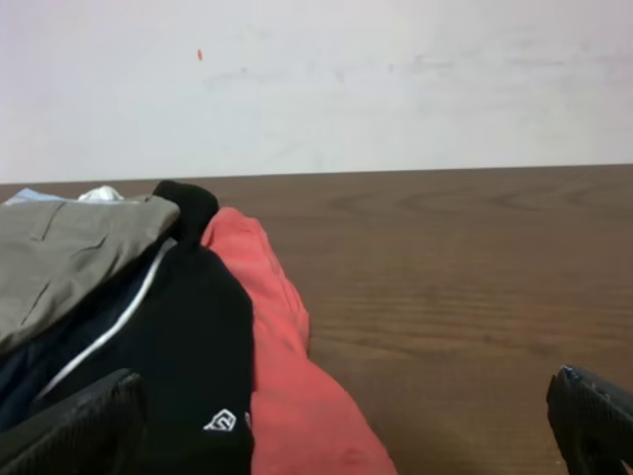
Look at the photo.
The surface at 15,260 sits 37.9 cm from the camera.
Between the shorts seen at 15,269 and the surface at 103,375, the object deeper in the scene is the shorts seen at 15,269.
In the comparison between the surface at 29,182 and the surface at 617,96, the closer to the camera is the surface at 617,96.
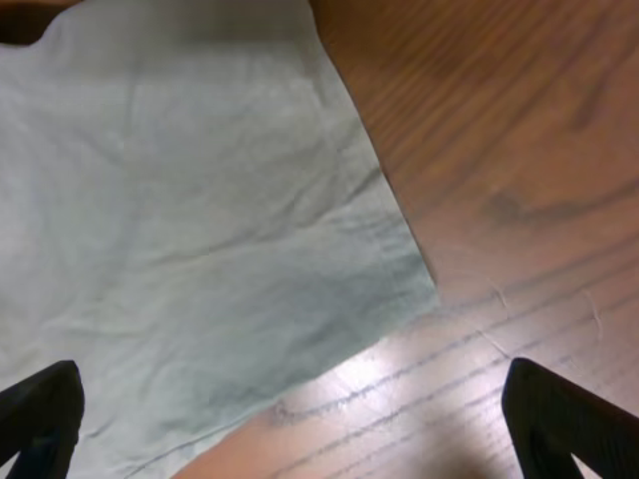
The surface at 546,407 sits 8.3 cm from the camera.
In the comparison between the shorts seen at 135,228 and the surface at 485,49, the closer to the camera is the surface at 485,49.
